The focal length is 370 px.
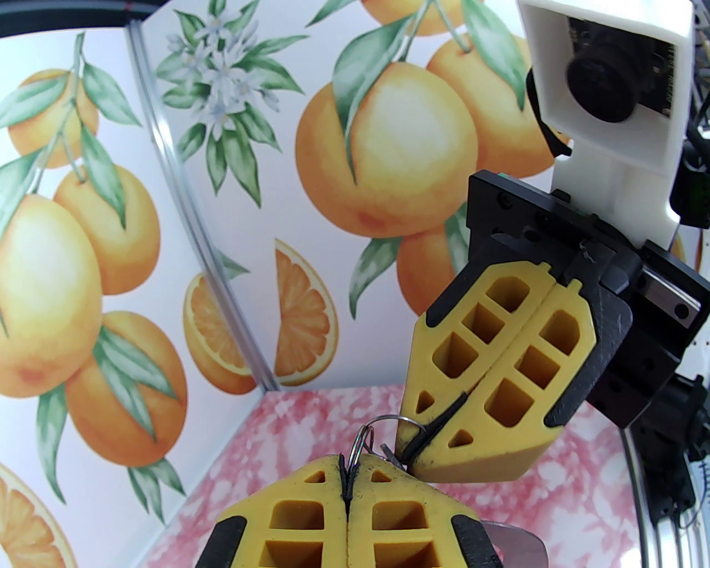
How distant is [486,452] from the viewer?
0.253 ft

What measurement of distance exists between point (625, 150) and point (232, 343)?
2.691ft

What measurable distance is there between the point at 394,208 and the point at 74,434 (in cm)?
64.2

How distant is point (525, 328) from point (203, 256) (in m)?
0.75

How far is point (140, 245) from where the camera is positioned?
0.61m

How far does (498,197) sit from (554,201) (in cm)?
2.0

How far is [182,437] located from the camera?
61.4 cm

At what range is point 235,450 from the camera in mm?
658

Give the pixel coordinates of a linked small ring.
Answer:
(407, 424)

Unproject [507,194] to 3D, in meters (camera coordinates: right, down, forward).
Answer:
(0.054, -0.031, 0.116)

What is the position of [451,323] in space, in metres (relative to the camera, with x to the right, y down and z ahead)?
(0.028, 0.010, 0.098)

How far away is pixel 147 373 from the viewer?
1.905ft

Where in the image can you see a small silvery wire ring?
(360, 436)

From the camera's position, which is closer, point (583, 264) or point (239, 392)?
point (583, 264)

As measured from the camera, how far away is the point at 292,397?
784 mm

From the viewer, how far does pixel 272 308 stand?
78.2 cm

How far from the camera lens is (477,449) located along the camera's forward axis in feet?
0.26

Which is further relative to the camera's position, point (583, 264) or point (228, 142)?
point (228, 142)

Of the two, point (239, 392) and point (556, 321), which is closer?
point (556, 321)
